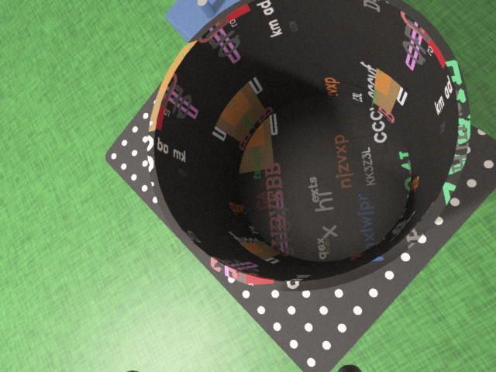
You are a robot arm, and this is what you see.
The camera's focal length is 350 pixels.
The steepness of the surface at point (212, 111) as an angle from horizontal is 87°.
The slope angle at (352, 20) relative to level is 89°.
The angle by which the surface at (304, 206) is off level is 0°.
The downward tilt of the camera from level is 69°.
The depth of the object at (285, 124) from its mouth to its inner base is 12.2 cm.
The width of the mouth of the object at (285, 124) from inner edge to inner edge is 15.1 cm.
